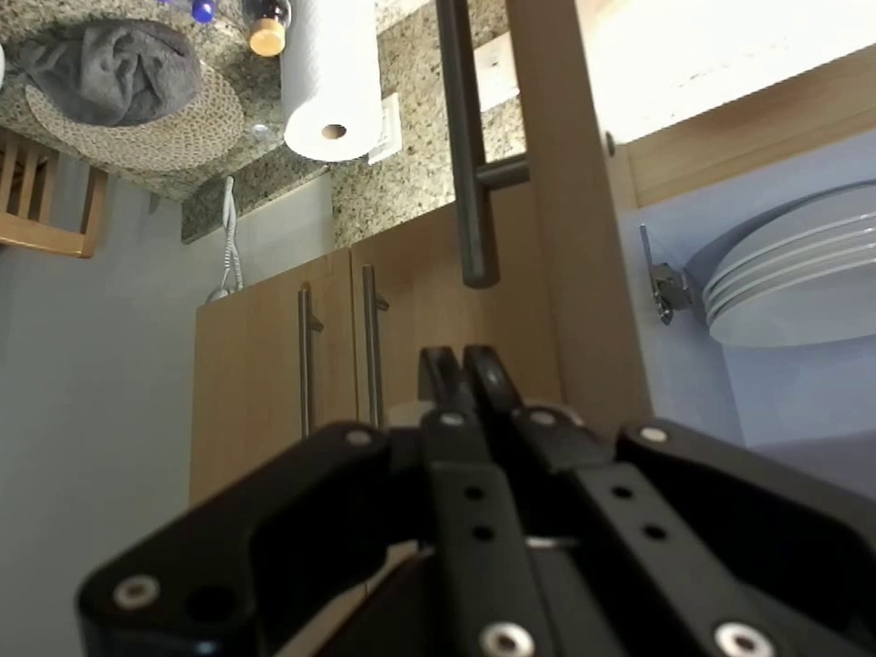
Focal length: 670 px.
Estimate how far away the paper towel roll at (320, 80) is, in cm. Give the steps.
Real span ≈ 14.9 cm
Edge pixels: (282, 82), (380, 78)
Apparent span = √((380 - 282)² + (82 - 78)²) = 98 px
Distance = focal length · real span / apparent span = 670 · 14.9 / 98 = 101.9 cm
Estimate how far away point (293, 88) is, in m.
1.005
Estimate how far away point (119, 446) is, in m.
1.559
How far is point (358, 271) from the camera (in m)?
0.718
